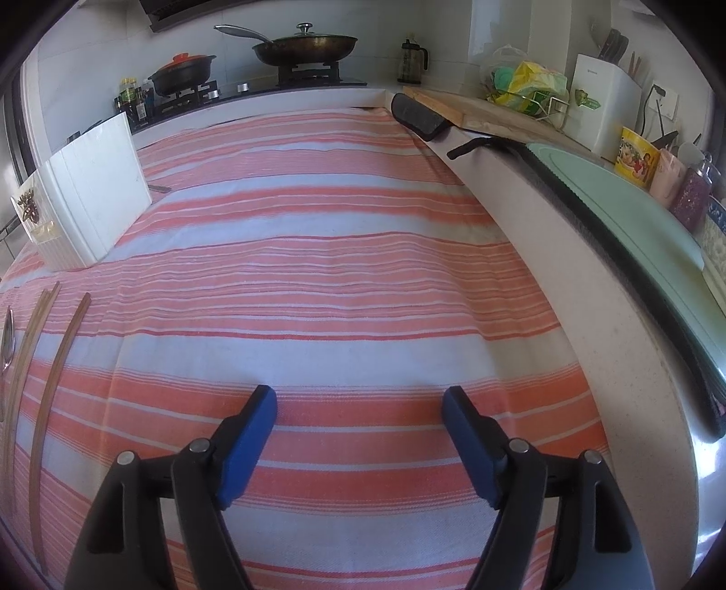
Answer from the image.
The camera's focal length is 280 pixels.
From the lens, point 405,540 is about 7.9 centimetres away.
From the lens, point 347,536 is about 8.1 centimetres away.
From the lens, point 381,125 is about 40.2 centimetres away.
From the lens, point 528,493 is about 4.9 centimetres away.
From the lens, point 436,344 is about 13.5 centimetres away.
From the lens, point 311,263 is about 16.9 centimetres away.
